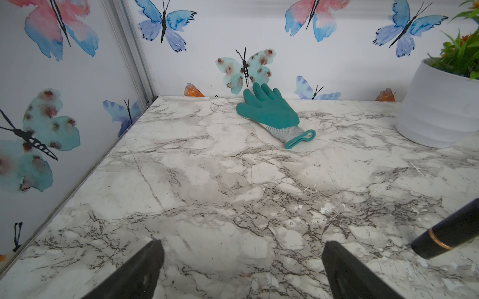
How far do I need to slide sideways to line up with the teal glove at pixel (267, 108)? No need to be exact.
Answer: Right: 2 in
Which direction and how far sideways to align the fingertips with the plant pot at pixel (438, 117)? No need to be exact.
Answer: Right: 12 in
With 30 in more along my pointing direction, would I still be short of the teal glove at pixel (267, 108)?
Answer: No
